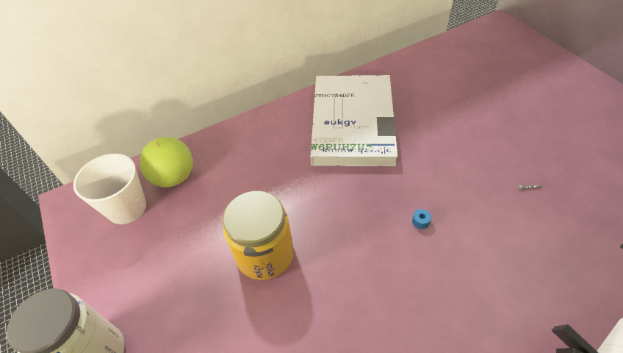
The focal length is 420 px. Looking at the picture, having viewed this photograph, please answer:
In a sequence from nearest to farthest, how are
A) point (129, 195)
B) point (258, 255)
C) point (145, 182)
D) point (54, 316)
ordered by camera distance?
point (54, 316)
point (258, 255)
point (129, 195)
point (145, 182)

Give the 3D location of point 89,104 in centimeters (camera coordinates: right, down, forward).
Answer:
(-42.3, -13.8, 80.1)

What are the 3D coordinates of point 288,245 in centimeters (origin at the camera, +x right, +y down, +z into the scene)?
(-3.0, 9.0, 55.0)

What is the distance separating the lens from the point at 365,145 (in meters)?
0.686

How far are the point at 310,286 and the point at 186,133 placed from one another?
548mm

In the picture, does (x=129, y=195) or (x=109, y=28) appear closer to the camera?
(x=129, y=195)

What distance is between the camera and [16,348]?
409mm

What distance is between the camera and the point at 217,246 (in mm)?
611

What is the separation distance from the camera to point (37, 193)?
1.634m

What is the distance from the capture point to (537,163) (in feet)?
2.208

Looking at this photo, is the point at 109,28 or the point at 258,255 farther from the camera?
the point at 109,28

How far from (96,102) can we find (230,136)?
11.10 inches

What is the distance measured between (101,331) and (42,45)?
1.612 ft

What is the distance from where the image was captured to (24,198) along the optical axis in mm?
1449

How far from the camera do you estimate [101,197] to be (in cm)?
64.7

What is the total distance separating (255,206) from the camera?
0.527 metres

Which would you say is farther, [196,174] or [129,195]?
[196,174]

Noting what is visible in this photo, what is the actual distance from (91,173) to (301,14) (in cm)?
53.2

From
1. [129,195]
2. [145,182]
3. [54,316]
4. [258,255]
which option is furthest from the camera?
[145,182]

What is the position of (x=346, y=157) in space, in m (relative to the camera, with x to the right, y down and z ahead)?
(0.056, -0.031, 0.677)

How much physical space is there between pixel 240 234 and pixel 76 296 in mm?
188

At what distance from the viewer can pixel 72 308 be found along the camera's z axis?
431 mm

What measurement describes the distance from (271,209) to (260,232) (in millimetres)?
34
